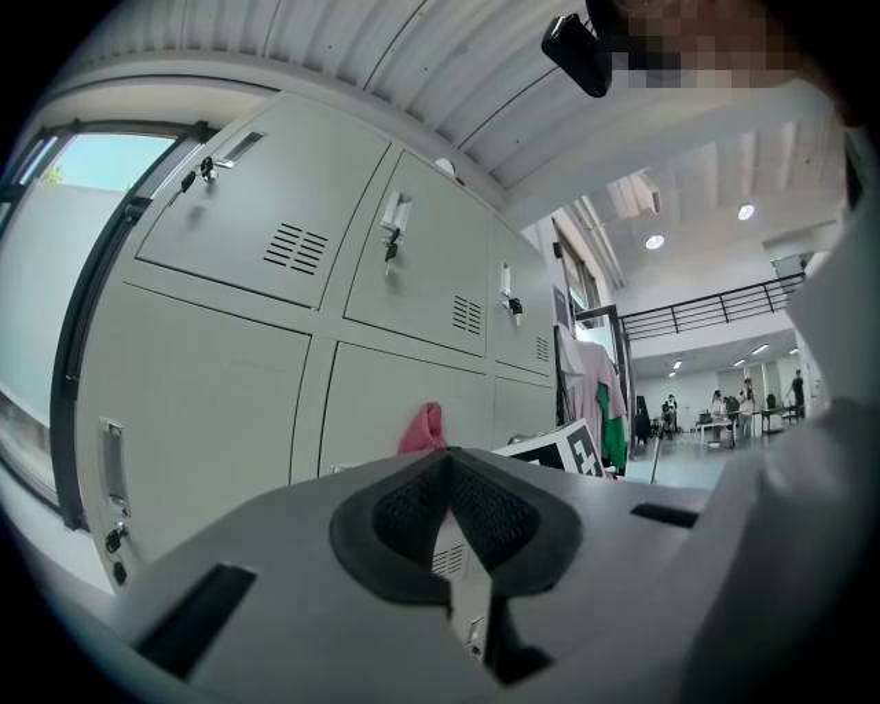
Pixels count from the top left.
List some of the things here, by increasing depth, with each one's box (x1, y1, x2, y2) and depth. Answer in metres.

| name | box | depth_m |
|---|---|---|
| grey metal locker | [320, 344, 492, 474] | 0.254 |
| pink cloth | [397, 403, 447, 454] | 0.254 |
| grey metal locker | [345, 153, 492, 356] | 0.344 |
| grey metal locker | [492, 378, 556, 450] | 0.443 |
| grey metal locker | [488, 219, 556, 377] | 0.539 |
| green garment | [597, 384, 626, 469] | 0.919 |
| pink cloth | [572, 341, 626, 458] | 1.025 |
| window | [557, 228, 604, 329] | 3.896 |

